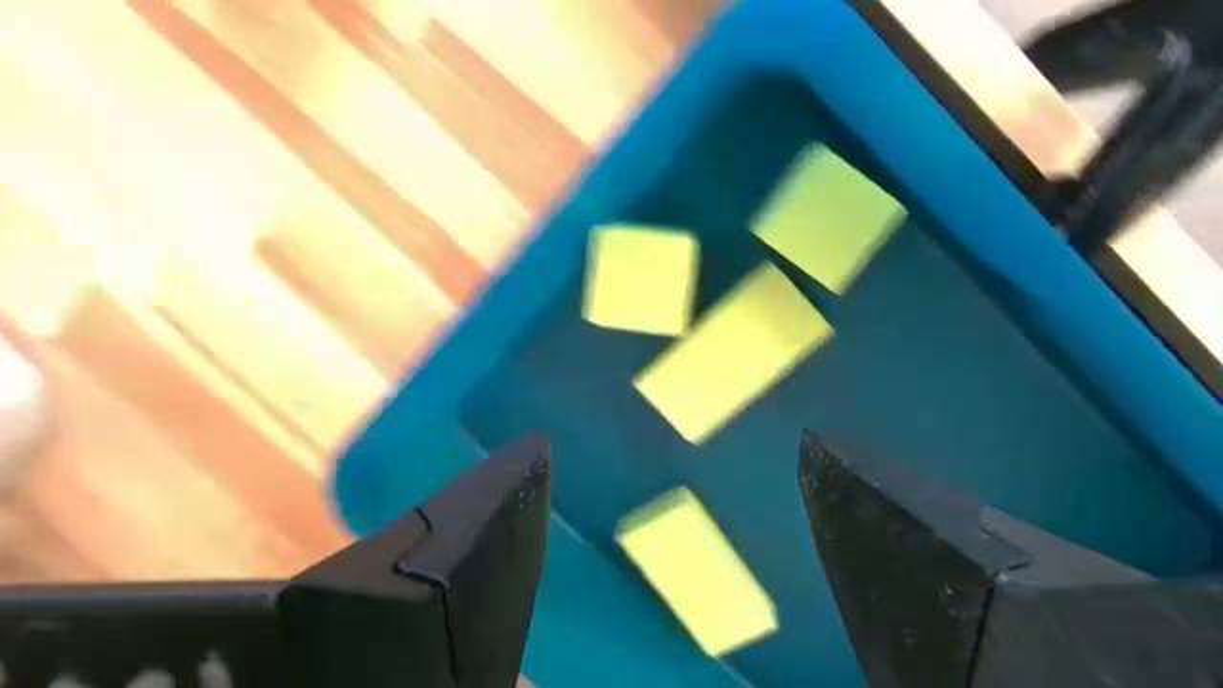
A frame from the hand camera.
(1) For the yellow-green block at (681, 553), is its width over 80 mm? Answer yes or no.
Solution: no
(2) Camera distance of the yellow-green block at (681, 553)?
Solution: 227 mm
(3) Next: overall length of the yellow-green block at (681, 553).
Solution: 67 mm
